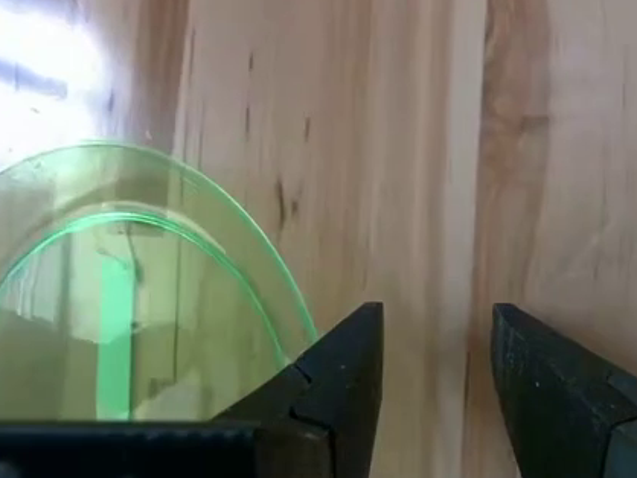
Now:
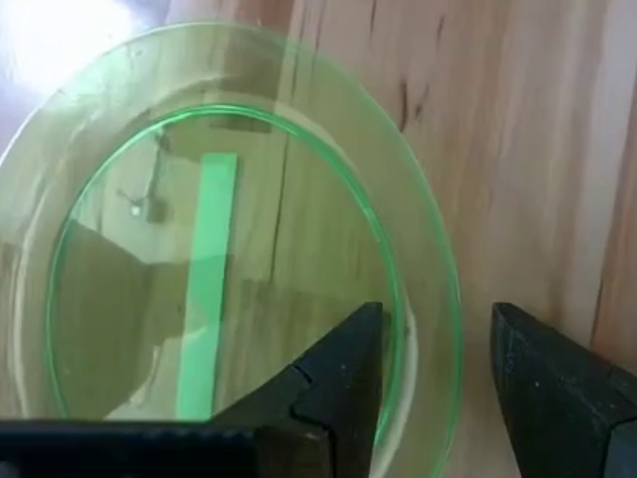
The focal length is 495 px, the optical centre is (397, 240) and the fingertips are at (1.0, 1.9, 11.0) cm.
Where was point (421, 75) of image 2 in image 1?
[294, 174]
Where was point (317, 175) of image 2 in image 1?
[208, 272]
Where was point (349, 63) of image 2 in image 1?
[229, 168]
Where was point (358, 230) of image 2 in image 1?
[250, 319]
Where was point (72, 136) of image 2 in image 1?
out of view
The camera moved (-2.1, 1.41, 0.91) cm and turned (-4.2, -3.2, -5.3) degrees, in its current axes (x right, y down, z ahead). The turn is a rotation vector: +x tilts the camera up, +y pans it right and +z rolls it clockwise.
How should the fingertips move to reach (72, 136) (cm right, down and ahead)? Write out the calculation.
Match in image 1: out of view, so can't triangulate
Depth ~ 16.0 cm
Right of the camera ~ -10.7 cm
Down from the camera ~ -3.4 cm
From the fingertips = (right, down, depth) - fingertips = (-10.7, -3.4, 16.0) - (1.0, 1.9, 11.0) = (-11.7, -5.3, 5.0) cm
Between the fingers? no
